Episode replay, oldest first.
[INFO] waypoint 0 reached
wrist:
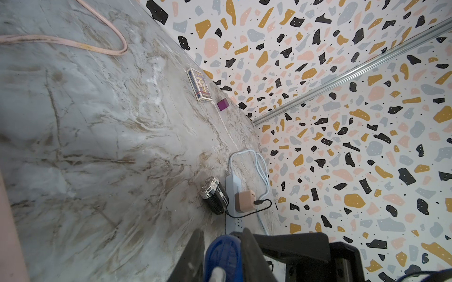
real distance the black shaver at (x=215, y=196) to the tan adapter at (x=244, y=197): 8.6 cm
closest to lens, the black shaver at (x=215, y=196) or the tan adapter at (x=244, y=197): The black shaver
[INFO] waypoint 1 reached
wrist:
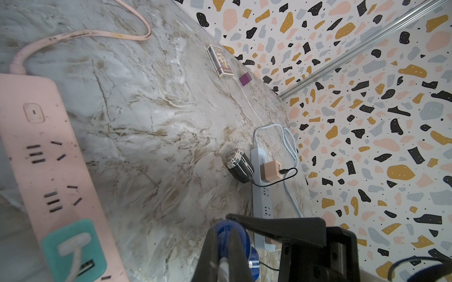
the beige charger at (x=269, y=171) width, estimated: 4.2 cm
